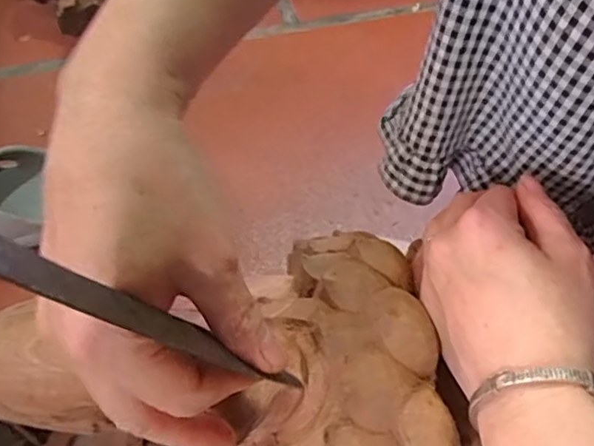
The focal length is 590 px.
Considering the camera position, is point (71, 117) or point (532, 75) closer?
point (71, 117)

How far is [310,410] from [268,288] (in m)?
0.076

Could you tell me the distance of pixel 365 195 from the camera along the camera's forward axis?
580 mm

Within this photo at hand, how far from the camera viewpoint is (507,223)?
25.8cm

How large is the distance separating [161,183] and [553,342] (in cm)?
16.1

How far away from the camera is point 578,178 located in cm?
32.0

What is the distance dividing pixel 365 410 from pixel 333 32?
1.836 feet

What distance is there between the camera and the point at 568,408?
0.695ft

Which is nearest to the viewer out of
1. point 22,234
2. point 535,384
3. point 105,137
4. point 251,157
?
point 105,137

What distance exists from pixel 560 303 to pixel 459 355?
0.049 m

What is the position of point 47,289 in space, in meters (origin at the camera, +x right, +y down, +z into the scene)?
(-0.065, 0.017, 0.162)

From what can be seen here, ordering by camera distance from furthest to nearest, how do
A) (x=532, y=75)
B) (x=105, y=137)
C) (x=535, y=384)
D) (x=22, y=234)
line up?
(x=22, y=234)
(x=532, y=75)
(x=535, y=384)
(x=105, y=137)

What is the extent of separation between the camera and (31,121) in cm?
61.4

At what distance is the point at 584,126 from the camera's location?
11.18 inches

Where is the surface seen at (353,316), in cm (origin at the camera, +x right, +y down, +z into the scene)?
(2.7, 4.4, 27.6)

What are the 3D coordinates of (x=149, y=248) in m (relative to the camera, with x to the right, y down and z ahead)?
(-0.049, 0.008, 0.201)

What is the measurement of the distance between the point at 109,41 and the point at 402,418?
18.8 centimetres

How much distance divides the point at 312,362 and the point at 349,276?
46 millimetres

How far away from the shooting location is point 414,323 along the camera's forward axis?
0.271 metres

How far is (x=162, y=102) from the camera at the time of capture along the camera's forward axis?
21.0 cm

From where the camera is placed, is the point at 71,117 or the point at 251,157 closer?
the point at 71,117

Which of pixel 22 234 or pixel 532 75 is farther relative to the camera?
pixel 22 234

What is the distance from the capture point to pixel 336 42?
0.711 metres
